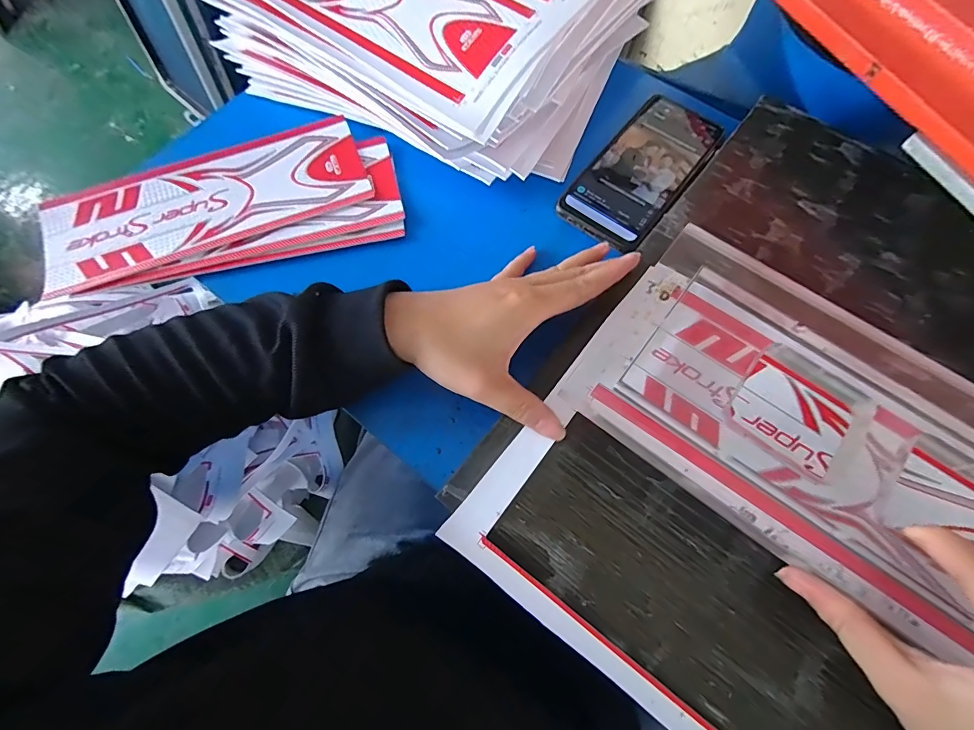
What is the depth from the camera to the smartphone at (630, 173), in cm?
37.1
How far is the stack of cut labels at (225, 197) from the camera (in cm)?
36.5
